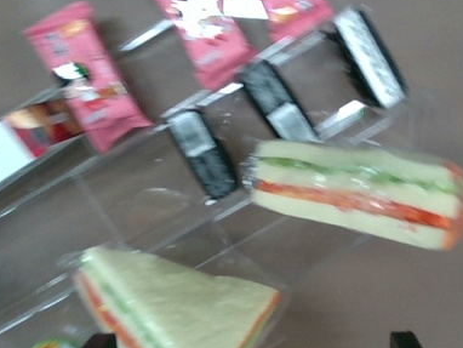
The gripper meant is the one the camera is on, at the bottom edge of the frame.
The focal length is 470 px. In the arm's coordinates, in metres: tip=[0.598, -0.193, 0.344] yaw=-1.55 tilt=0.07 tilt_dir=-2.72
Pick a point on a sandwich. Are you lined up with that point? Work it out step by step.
Sandwich: pixel (176, 326)
Going straight down, the gripper lands at: (268, 201)
Gap right in the picture ≈ -0.059 m
Gap up in the picture ≈ -0.068 m
Picture right, in the arm's axes = (cos(yaw), sin(yaw)) = (cos(-1.55), sin(-1.55)) = (0.021, -1.000)
Picture up, in the arm's axes = (-sin(yaw), cos(yaw)) = (1.000, 0.021)
Move = gap right × picture right + gap up × picture up = -0.059 × (0.021, -1.000) + (-0.068) × (1.000, 0.021) = (-0.069, 0.058) m
Target = tip + move = (0.598, -0.193) + (-0.069, 0.058) = (0.529, -0.135) m
Distance to move = √((-0.069)² + 0.058²) = 0.090 m
Lined up (within 0.02 m)? 0.090 ≥ 0.02, so no
